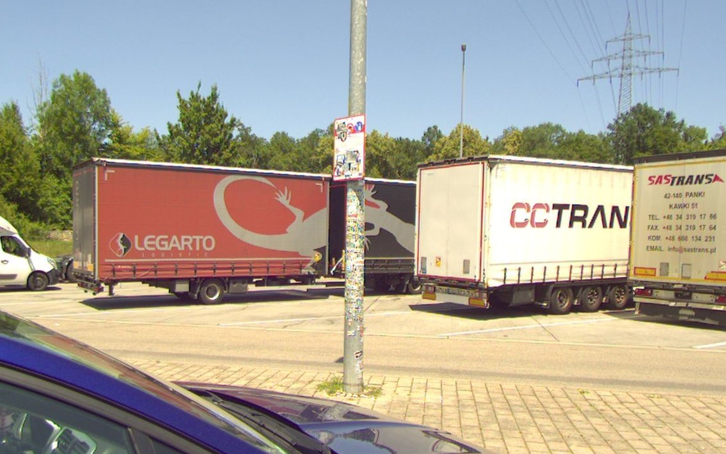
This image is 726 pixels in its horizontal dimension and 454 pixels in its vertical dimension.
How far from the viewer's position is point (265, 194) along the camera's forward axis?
19.8 m

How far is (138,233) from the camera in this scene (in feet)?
56.5

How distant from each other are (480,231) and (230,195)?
743 centimetres

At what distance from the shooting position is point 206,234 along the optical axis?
60.7 feet

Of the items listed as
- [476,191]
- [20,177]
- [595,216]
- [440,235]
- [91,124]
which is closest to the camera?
[476,191]

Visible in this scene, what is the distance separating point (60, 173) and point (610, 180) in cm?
3284

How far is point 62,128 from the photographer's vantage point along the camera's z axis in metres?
38.3

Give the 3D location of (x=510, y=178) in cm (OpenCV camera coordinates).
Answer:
(369, -116, 1705)

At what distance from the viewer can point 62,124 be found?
38229 mm

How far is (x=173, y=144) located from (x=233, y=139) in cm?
442

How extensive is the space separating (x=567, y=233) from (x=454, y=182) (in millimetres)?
3711

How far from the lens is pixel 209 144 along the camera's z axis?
44.1 meters

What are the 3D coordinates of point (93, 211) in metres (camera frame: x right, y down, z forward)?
(-7.31, -0.42, 16.44)

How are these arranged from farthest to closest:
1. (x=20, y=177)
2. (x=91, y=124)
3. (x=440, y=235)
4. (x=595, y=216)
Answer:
(x=91, y=124), (x=20, y=177), (x=595, y=216), (x=440, y=235)

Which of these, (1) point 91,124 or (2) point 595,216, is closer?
(2) point 595,216

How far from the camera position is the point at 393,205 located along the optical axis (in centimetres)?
2335

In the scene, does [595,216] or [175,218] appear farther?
[595,216]

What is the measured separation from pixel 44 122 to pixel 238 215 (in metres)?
30.8

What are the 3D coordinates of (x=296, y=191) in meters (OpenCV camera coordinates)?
(-2.20, -1.08, 20.50)

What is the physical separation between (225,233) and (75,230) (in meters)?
4.48

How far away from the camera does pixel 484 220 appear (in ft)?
54.4

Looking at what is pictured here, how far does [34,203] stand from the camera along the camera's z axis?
1438 inches

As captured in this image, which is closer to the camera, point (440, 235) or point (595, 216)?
point (440, 235)
